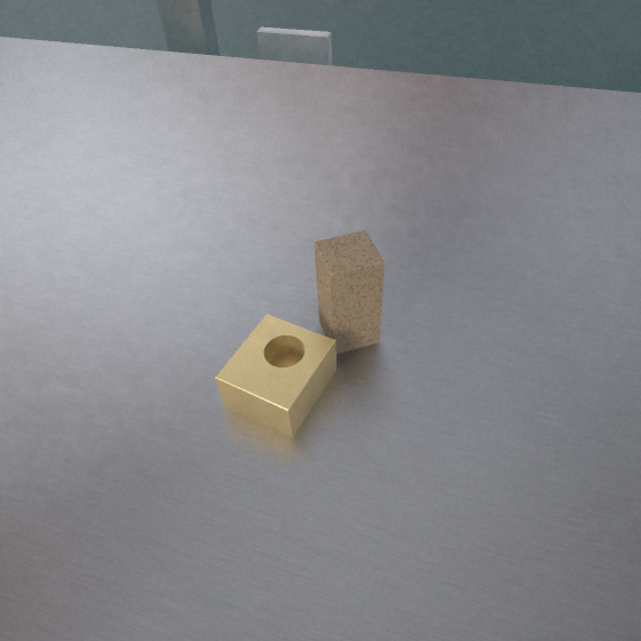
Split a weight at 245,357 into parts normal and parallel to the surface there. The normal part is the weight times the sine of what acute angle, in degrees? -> 90
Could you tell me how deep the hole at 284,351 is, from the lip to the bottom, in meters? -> 0.019
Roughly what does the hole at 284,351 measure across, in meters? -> 0.027
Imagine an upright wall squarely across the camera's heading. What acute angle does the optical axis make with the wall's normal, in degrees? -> 48
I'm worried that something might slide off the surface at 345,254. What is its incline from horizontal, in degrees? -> 0
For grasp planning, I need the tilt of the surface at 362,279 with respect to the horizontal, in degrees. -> 90
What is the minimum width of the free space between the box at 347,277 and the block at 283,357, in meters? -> 0.010
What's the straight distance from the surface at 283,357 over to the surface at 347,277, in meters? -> 0.075
